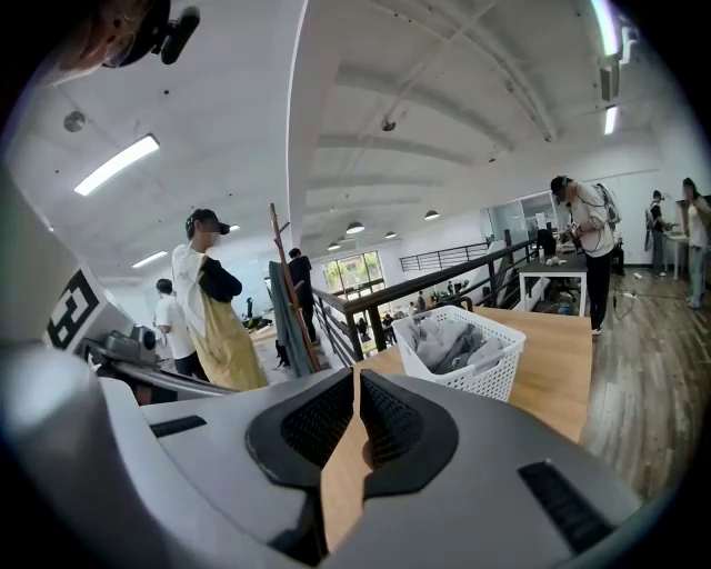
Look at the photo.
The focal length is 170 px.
Between the surface at [448, 259] and the basket at [461, 361], the one lying at greater depth is the surface at [448, 259].
Between the surface at [307, 335] and the surface at [467, 267], the one lying at greater depth is the surface at [467, 267].
Between the surface at [462, 206] and the surface at [278, 137], the one lying at greater depth is the surface at [462, 206].
